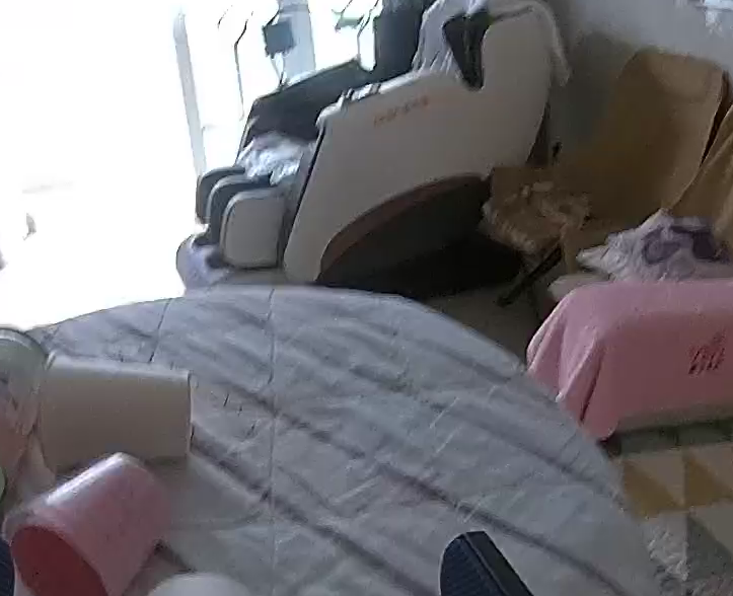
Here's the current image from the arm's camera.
Of the pair the point at (317, 548) and the point at (221, 45), the one farther out is the point at (221, 45).
As far as I can tell, the point at (261, 340) is 0.5 m from the camera.
The depth of the point at (537, 97) is 2.0 m.
From the lens, the point at (453, 72) is about 1.8 m away.
The point at (640, 18) appears at a camera distance of 1.8 m.
The camera's distance to the point at (19, 213) comes out to 2.7 m.
